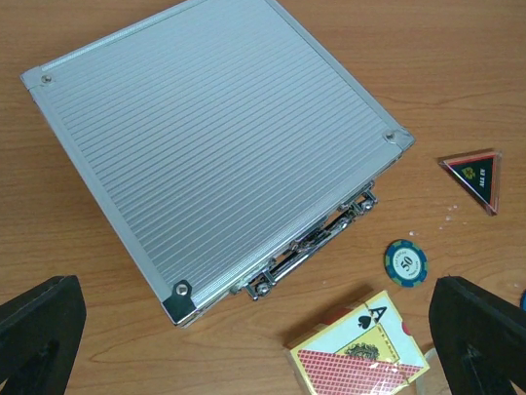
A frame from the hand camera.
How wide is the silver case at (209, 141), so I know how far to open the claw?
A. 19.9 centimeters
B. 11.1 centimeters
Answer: A.
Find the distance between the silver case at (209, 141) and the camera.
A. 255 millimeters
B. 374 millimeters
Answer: A.
